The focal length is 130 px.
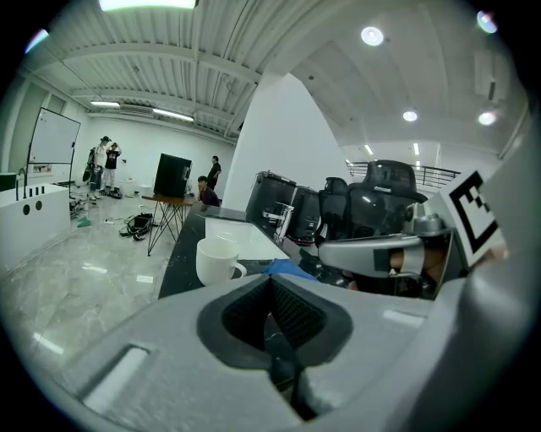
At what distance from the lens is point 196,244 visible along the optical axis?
352 mm

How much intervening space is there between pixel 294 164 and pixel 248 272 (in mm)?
2075

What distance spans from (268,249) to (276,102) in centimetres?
205.1

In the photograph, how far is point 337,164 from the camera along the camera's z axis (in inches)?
128.18

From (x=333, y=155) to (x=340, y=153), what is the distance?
63.8 centimetres

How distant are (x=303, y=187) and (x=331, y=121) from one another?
319.0 cm

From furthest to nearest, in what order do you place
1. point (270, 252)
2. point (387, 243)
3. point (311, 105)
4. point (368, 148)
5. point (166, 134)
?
1. point (368, 148)
2. point (166, 134)
3. point (311, 105)
4. point (270, 252)
5. point (387, 243)

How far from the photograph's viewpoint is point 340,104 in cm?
259.5

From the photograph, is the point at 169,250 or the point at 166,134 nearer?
the point at 169,250

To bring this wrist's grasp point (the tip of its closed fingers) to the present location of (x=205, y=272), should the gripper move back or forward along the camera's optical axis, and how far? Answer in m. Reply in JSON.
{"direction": "forward", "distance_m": 0.087}

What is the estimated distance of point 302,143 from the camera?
2.136 metres

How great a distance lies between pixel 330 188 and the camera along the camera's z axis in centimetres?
125.9

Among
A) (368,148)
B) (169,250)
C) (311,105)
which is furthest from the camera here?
(368,148)

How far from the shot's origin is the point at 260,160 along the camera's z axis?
1.604 m

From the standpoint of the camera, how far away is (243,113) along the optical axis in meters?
2.461

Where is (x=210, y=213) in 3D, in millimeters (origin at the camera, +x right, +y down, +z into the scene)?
(-362, 0, 722)

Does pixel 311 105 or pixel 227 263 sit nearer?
pixel 227 263

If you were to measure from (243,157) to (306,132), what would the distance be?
5.184 ft

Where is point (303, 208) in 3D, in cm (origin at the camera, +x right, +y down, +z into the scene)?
(56.2, -8.6, 210.3)

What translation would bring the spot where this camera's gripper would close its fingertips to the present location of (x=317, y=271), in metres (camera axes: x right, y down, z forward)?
(0.154, 0.145, 0.293)

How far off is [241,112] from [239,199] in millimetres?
2358

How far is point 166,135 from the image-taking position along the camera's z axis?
121.81 inches

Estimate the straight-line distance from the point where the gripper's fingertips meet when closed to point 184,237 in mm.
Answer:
382

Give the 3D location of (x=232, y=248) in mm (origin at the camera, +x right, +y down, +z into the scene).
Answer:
(-77, 72, 252)

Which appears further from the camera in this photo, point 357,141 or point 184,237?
point 357,141

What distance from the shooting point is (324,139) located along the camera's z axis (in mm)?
2711

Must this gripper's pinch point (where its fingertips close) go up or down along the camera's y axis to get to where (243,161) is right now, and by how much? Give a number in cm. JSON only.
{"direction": "up", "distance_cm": 67.8}
